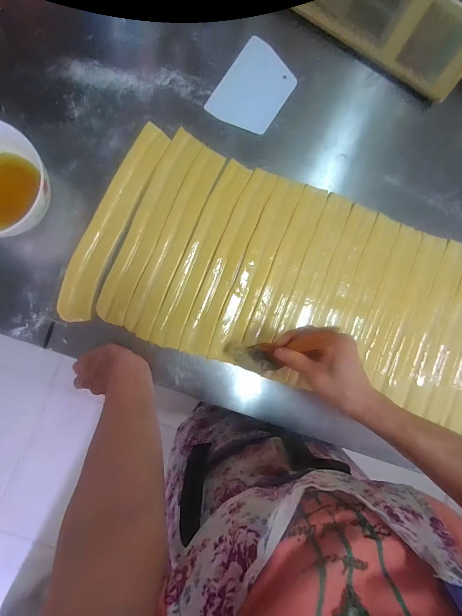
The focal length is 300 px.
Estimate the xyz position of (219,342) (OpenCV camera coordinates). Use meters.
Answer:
(-0.019, 0.054, 0.468)

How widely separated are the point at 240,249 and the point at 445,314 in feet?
1.218

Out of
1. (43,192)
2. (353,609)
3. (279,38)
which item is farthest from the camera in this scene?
(279,38)

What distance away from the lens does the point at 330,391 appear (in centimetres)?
32.6

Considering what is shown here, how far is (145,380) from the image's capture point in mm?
396

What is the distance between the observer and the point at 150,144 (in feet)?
1.543

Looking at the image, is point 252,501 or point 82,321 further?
point 82,321

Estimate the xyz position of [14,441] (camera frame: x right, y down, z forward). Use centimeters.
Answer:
(-108.3, 66.7, 149.4)

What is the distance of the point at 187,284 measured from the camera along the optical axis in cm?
47.3

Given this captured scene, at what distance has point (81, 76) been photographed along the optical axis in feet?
1.547

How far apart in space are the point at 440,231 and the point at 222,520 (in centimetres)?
56.2

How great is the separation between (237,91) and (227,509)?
57.7 centimetres

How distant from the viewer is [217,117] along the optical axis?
48.3 cm

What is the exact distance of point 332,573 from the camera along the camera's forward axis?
0.175 metres

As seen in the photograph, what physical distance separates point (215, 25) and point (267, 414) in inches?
25.13

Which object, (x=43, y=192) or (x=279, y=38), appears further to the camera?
(x=279, y=38)

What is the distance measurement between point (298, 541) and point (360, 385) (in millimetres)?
180

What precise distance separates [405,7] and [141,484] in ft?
2.407

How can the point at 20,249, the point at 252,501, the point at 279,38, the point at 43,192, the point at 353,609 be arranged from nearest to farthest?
the point at 353,609 → the point at 252,501 → the point at 43,192 → the point at 20,249 → the point at 279,38

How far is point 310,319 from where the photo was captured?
1.649ft

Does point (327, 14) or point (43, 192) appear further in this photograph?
point (327, 14)

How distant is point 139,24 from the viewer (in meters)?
0.483

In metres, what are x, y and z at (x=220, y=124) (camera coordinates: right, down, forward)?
(-0.017, -0.297, 0.483)
